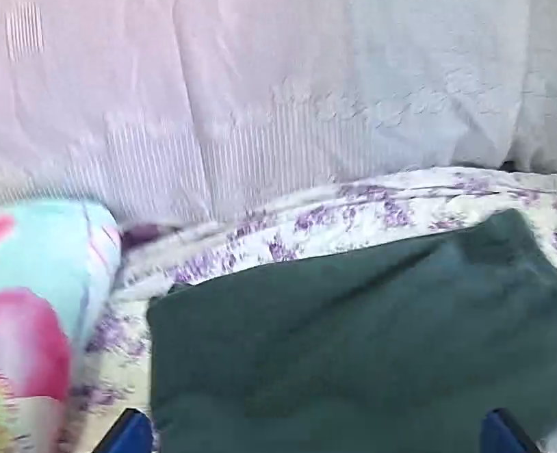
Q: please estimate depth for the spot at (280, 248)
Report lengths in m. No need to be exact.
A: 0.50
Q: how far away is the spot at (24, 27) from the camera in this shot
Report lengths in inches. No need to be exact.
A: 17
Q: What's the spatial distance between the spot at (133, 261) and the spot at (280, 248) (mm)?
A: 203
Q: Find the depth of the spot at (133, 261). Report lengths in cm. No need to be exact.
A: 54
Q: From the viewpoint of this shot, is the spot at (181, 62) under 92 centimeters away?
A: yes
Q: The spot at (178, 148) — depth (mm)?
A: 535
